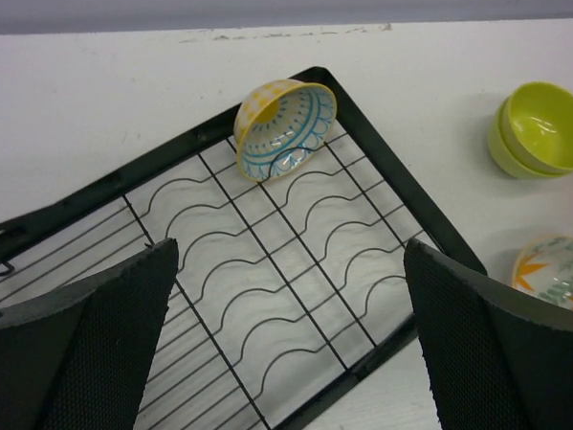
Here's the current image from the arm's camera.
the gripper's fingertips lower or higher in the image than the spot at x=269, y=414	higher
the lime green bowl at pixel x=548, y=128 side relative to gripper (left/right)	right
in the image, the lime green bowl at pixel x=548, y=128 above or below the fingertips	above
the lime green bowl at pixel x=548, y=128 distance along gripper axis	28.6 cm
